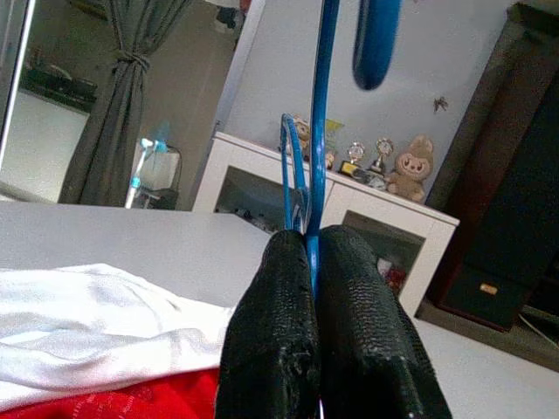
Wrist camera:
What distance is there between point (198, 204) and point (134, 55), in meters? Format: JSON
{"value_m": 0.667}
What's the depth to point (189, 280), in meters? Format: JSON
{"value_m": 0.481}
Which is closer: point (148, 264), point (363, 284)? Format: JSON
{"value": "point (363, 284)"}
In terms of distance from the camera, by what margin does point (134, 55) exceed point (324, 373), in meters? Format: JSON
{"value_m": 1.250}
